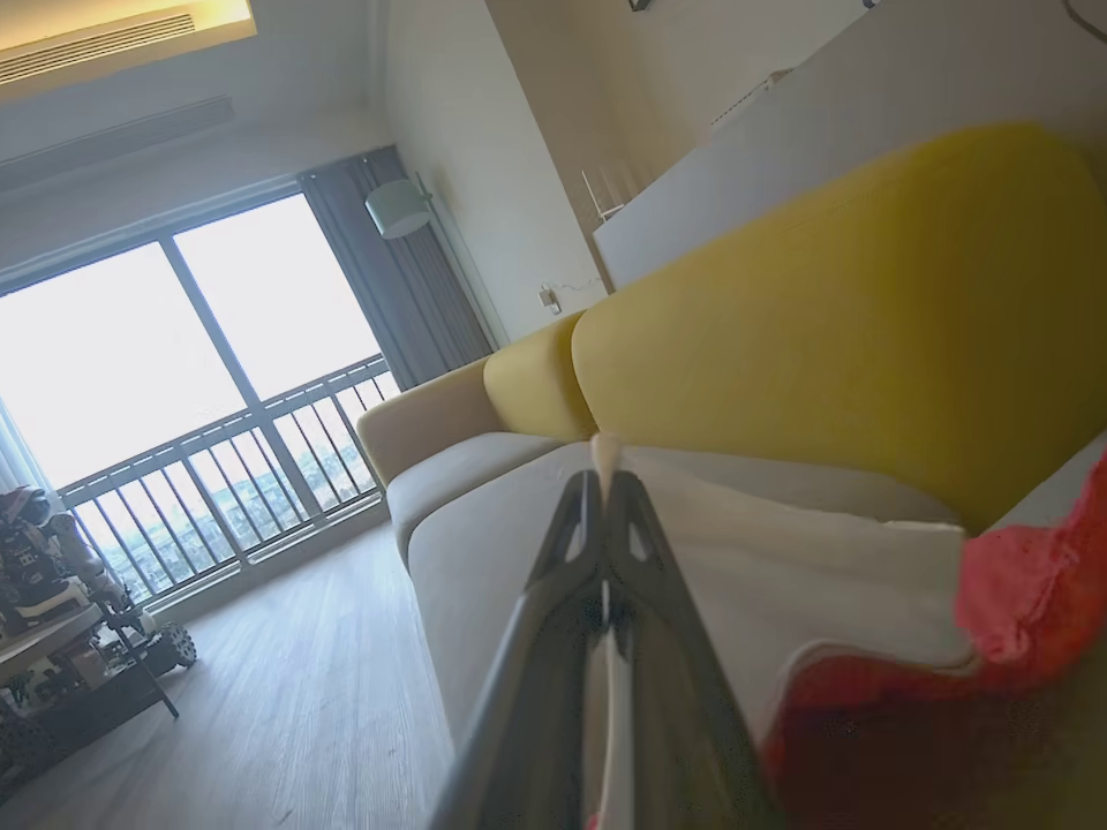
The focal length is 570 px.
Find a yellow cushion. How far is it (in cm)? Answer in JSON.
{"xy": [890, 336], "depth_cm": 62.3}
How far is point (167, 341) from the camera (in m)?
3.19
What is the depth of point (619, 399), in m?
1.36
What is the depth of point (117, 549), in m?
3.10
